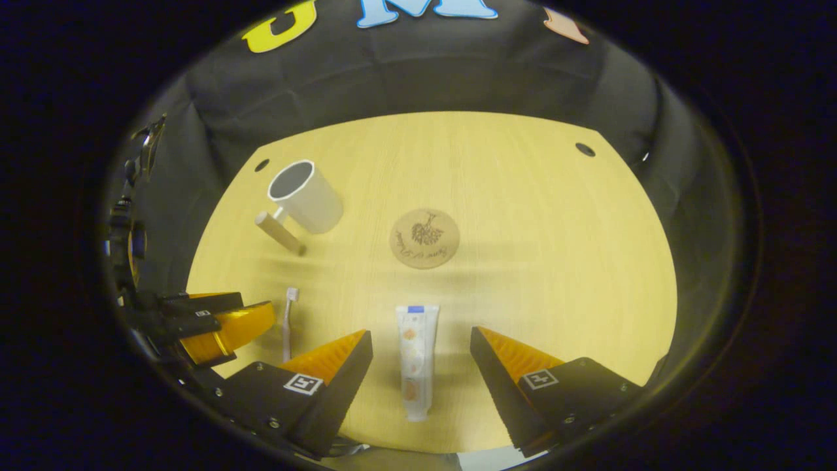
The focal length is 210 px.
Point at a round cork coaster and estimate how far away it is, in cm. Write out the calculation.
Position in the image: (426, 231)
Edge pixels: (390, 238), (459, 238)
Apparent size = 459 - 390 = 69 px
Physical size ≈ 9.2 cm
Depth = focal length * physical size / apparent size = 210 * 9.2 / 69 = 28.0 cm
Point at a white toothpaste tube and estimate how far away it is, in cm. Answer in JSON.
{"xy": [416, 316], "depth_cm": 21.8}
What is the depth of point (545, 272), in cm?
23.5
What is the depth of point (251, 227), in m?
0.34
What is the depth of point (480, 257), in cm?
25.7
